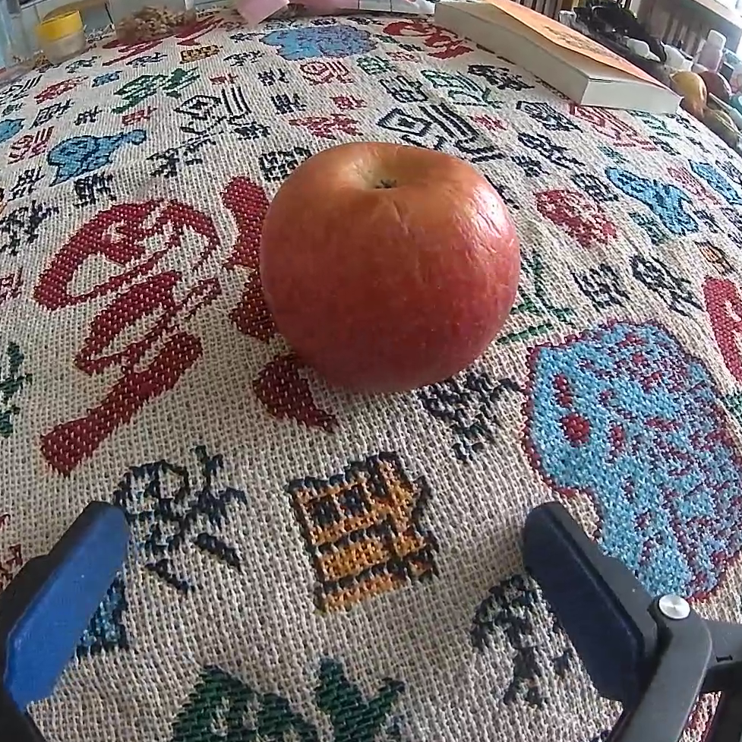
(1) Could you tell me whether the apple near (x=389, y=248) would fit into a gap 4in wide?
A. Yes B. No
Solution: A
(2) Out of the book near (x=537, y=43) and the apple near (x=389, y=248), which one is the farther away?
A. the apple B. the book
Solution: B
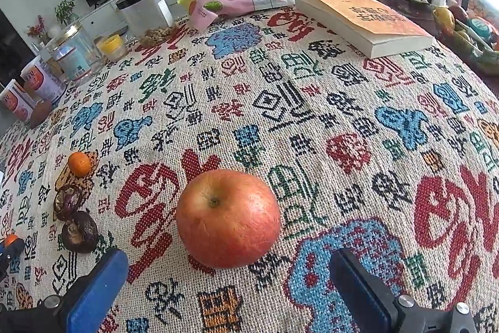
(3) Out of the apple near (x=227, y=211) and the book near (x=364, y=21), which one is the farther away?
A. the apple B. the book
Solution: B
